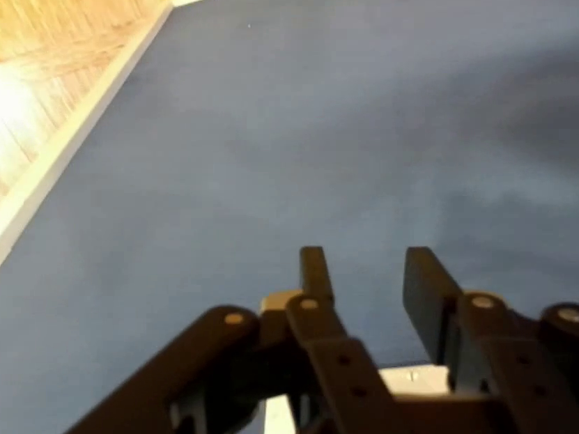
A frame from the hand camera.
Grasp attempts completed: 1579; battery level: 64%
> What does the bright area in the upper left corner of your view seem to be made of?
It seems to be made of wood, or something with a wood-grain finish.
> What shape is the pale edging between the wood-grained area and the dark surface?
It is a long, straight, narrow strip.
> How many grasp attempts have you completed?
1579 grasp attempts
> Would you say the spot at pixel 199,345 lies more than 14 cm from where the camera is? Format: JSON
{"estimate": false}
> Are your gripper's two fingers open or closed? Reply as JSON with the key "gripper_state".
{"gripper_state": "open"}
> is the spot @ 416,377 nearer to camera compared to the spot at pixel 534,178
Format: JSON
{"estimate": true}
